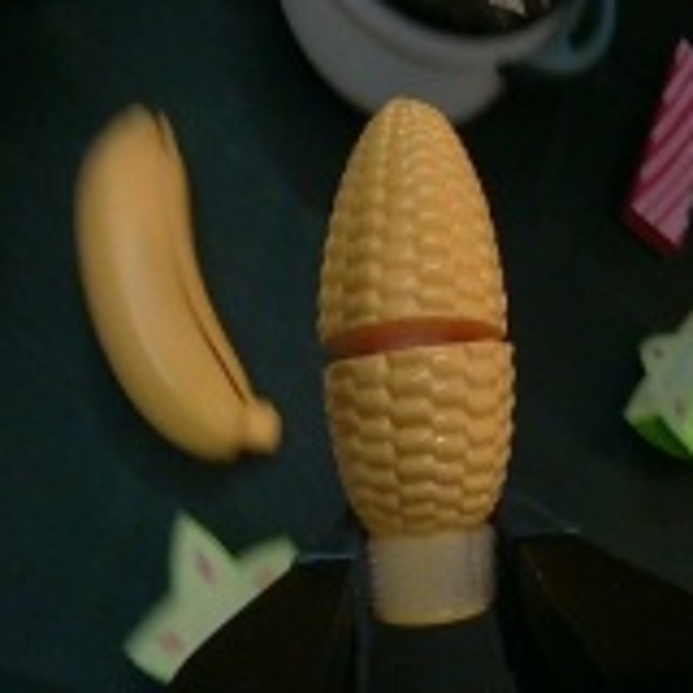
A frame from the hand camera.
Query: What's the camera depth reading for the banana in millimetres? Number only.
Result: 230
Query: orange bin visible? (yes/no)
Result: No
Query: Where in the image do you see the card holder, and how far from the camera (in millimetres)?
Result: Card holder not visible
